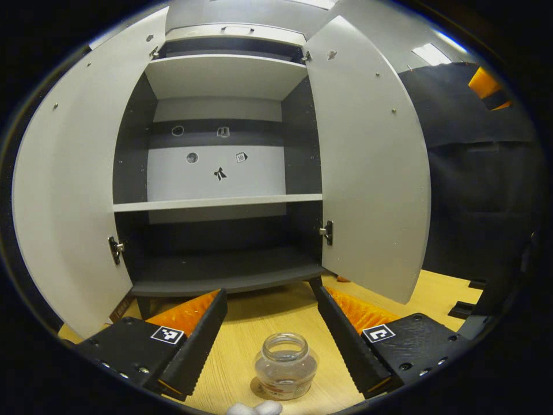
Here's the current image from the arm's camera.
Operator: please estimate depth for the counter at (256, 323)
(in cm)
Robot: 34.0 cm
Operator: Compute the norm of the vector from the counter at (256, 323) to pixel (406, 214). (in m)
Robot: 0.389 m
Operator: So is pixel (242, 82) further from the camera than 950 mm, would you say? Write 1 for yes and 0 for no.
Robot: 0
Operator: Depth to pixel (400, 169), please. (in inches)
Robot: 8.4 in
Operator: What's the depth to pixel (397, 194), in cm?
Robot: 22.3 cm
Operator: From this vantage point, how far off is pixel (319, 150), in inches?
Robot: 16.2 in
